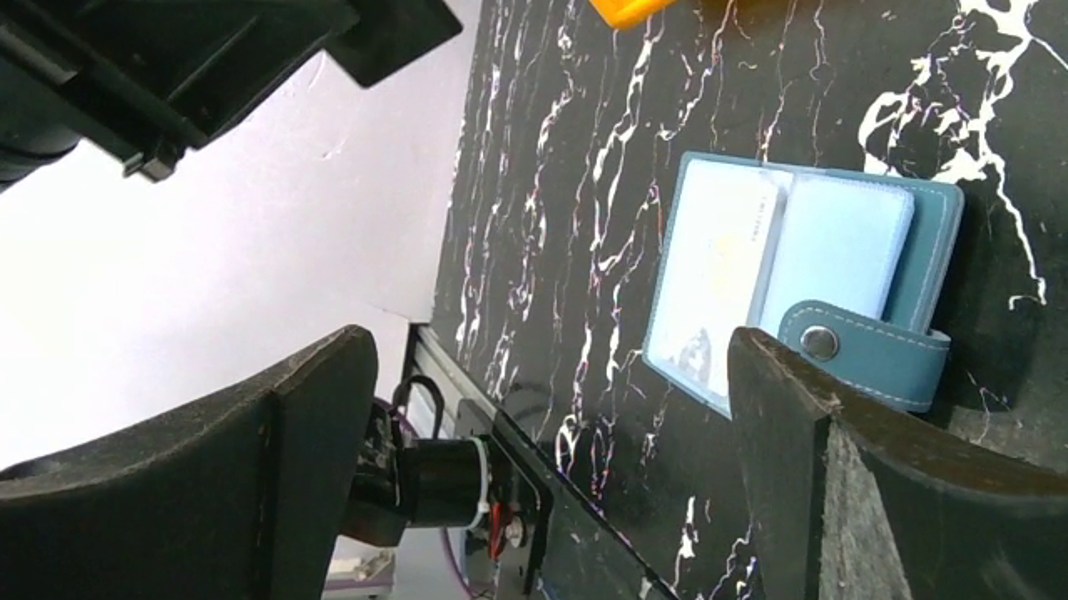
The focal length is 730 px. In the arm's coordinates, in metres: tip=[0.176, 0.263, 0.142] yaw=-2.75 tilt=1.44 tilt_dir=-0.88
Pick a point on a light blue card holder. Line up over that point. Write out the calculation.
Light blue card holder: pixel (876, 221)
Going straight down, the gripper lands at: (925, 383)
Offset right in the picture ≈ -0.008 m
Offset up in the picture ≈ 0.051 m
Picture right, in the arm's axes = (cos(yaw), sin(yaw)) = (cos(-2.75), sin(-2.75)) = (-0.924, -0.382)
Picture up, in the arm's axes = (-sin(yaw), cos(yaw)) = (0.382, -0.924)
Move = offset right * picture right + offset up * picture up = -0.008 * (-0.924, -0.382) + 0.051 * (0.382, -0.924) = (0.027, -0.044) m
Goal = tip + move = (0.176, 0.263) + (0.027, -0.044) = (0.203, 0.219) m
Length of the move = sqrt(0.027^2 + (-0.044)^2) = 0.052 m
Lined up before the move (within 0.02 m)? 0.052 >= 0.02, so no
